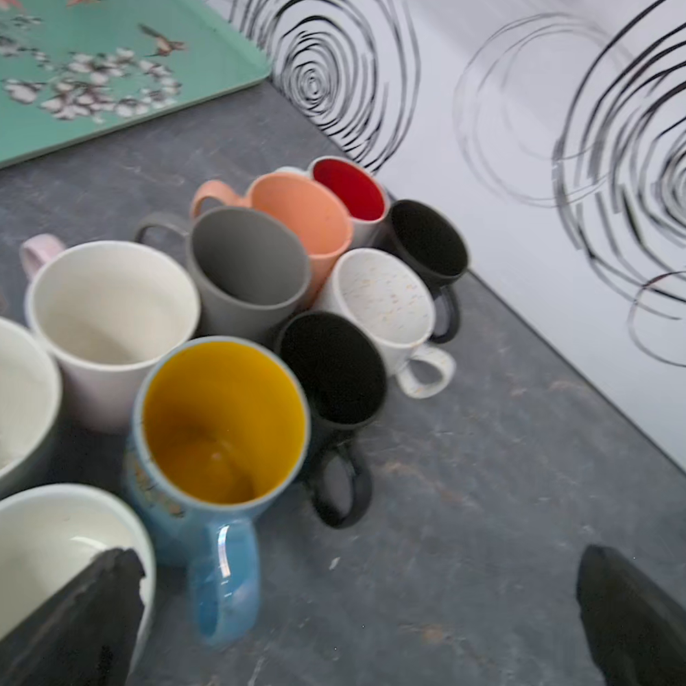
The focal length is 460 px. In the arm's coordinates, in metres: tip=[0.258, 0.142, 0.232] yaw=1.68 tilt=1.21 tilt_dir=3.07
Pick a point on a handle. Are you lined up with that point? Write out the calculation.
Handle: at (226, 565)
Spot straight below the gripper: (175, 665)
Gap right in the image ~ 0.000 m
Gap up in the image ~ 0.027 m
Image right, in the arm's axes = (cos(yaw), sin(yaw)) = (cos(1.68), sin(1.68)) = (-0.109, 0.994)
Image up, in the arm's axes = (-sin(yaw), cos(yaw)) = (-0.994, -0.109)
Move = gap right * image right + gap up * image up = 0.000 * (-0.109, 0.994) + 0.027 * (-0.994, -0.109) = (-0.027, -0.003) m
New position = tip + move = (0.258, 0.142) + (-0.027, -0.003) = (0.231, 0.139) m
Length of the move = sqrt((-0.027)**2 + (-0.003)**2) = 0.027 m
Lined up (within 0.02 m)? 0.027 >= 0.02, so no
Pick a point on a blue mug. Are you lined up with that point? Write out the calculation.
Blue mug: at (221, 417)
Spot straight below the gripper: (175, 665)
Gap right in the image ~ -0.006 m (as if seen from straight overhead; perspective puts the point's pixel right of the landing spot)
Gap up in the image ~ 0.119 m
Image right, in the arm's axes = (cos(yaw), sin(yaw)) = (cos(1.68), sin(1.68)) = (-0.109, 0.994)
Image up, in the arm's axes = (-sin(yaw), cos(yaw)) = (-0.994, -0.109)
Move = gap right * image right + gap up * image up = -0.006 * (-0.109, 0.994) + 0.119 * (-0.994, -0.109) = (-0.118, -0.019) m
New position = tip + move = (0.258, 0.142) + (-0.118, -0.019) = (0.140, 0.123) m
Length of the move = sqrt((-0.118)**2 + (-0.019)**2) = 0.120 m
Lined up (within 0.02 m)? 0.120 >= 0.02, so no
